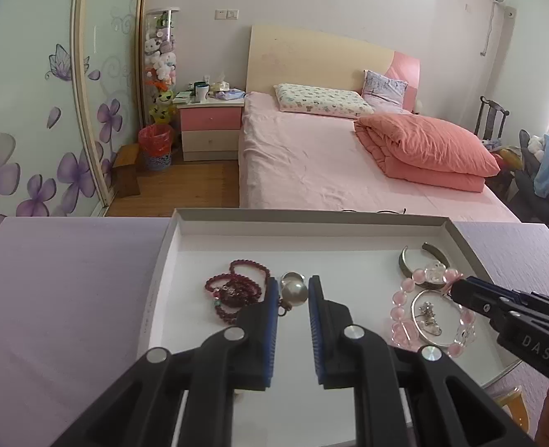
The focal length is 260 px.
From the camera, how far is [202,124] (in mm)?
1636

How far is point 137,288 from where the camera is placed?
0.662 ft

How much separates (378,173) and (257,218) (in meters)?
0.958

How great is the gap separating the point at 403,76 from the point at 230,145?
159.4 centimetres

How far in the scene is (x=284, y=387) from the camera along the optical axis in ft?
0.502

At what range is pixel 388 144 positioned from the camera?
3.398 ft

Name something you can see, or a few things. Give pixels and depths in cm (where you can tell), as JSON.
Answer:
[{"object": "pearl", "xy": [294, 295]}, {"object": "white tray", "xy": [462, 246], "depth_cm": 24.4}]

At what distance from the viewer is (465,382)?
0.149 ft

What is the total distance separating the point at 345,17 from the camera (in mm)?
1453

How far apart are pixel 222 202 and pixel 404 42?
2.030 m

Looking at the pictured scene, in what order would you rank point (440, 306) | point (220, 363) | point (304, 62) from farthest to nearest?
point (304, 62), point (440, 306), point (220, 363)

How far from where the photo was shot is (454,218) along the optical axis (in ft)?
2.801

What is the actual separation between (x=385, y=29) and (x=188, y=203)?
2.058m

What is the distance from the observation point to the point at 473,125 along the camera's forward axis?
213.4 cm

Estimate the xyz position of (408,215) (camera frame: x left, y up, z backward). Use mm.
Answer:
(-157, 9, -269)

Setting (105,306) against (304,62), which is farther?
(304,62)

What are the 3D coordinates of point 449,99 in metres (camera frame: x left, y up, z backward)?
(-1.785, 1.296, -1.938)

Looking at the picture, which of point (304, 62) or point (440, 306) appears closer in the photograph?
point (440, 306)
